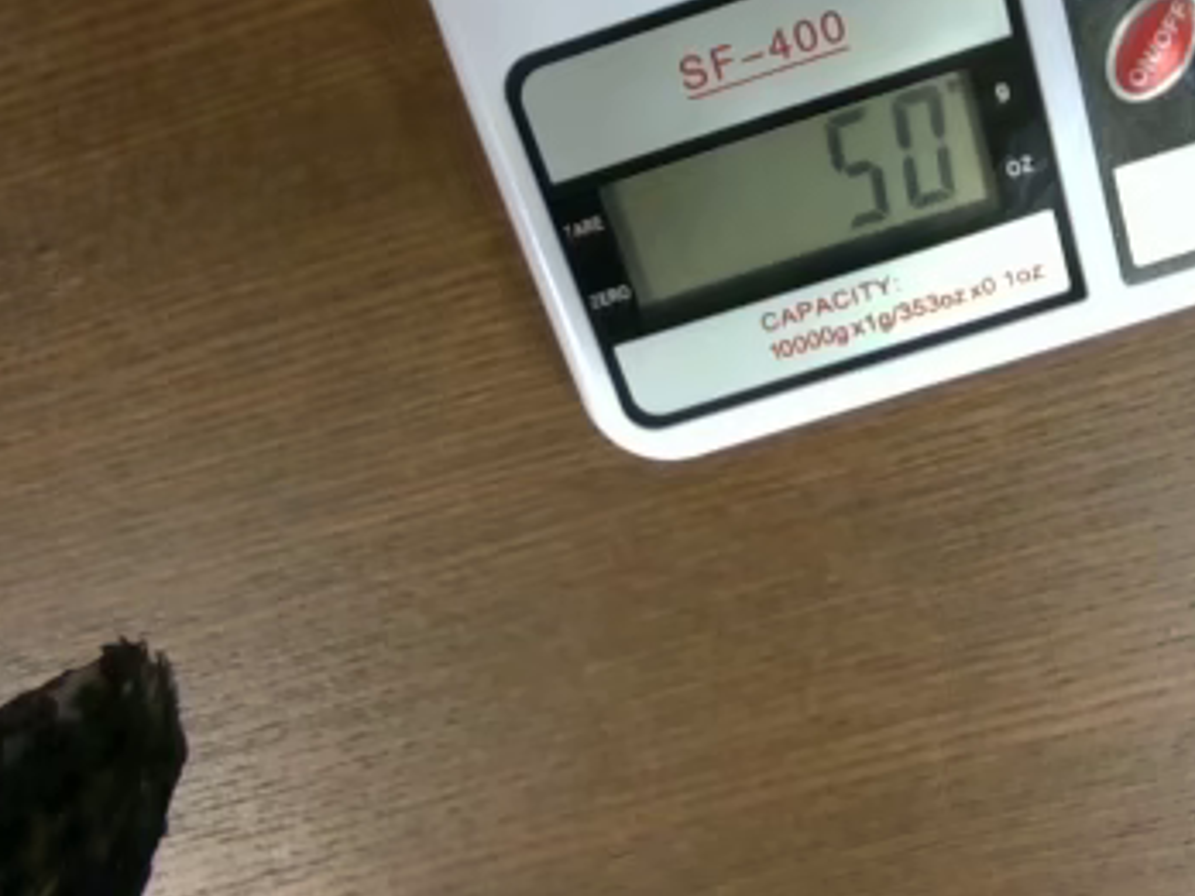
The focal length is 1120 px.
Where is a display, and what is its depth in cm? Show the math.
Location: (843, 176)
Opposite edges: (626, 246), (980, 134)
Apparent size = √((980 - 626)² + (246 - 134)²) = 371 px
True size ≈ 5.1 cm
Distance from the camera = focal length × true size / apparent size = 1120 × 5.1 / 371 = 15.4 cm
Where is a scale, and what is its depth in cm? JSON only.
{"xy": [1004, 25], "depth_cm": 14.8}
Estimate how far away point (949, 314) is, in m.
0.16
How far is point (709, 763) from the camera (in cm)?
19.3
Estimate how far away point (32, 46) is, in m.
0.17
